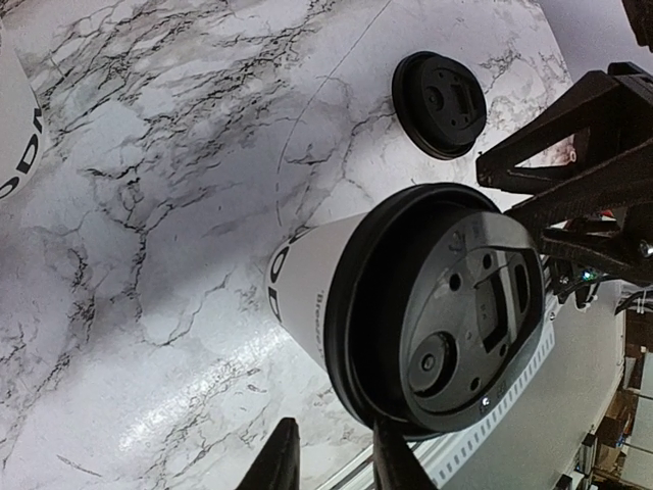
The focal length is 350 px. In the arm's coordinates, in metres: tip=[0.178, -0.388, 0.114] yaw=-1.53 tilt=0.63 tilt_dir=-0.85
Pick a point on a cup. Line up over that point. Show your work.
Cup: pixel (413, 296)
Where the gripper would land: (243, 340)
Offset right in the image ~ 0.014 m
Offset up in the image ~ 0.042 m
Image right, in the arm's axes = (cos(yaw), sin(yaw)) = (cos(-1.53), sin(-1.53)) = (0.041, -0.999)
Image up, in the arm's axes = (-sin(yaw), cos(yaw)) = (0.999, 0.041)
Move = offset right * image right + offset up * image up = 0.014 * (0.041, -0.999) + 0.042 * (0.999, 0.041) = (0.043, -0.012) m
New position = tip + move = (0.178, -0.388) + (0.043, -0.012) = (0.221, -0.400) m
Distance to move = sqrt(0.043**2 + (-0.012)**2) = 0.045 m
Lined up to begin with (within 0.02 m)? 0.045 >= 0.02, so no
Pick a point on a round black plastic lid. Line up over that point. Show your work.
Round black plastic lid: pixel (439, 99)
Where the gripper would land: (243, 340)
Offset right in the image ~ 0.140 m
Offset up in the image ~ 0.156 m
Image right, in the arm's axes = (cos(yaw), sin(yaw)) = (cos(-1.53), sin(-1.53)) = (0.041, -0.999)
Image up, in the arm's axes = (-sin(yaw), cos(yaw)) = (0.999, 0.041)
Move = offset right * image right + offset up * image up = 0.140 * (0.041, -0.999) + 0.156 * (0.999, 0.041) = (0.162, -0.133) m
New position = tip + move = (0.178, -0.388) + (0.162, -0.133) = (0.340, -0.521) m
Distance to move = sqrt(0.162**2 + (-0.133)**2) = 0.210 m
Lined up to begin with (within 0.02 m)? 0.210 >= 0.02, so no
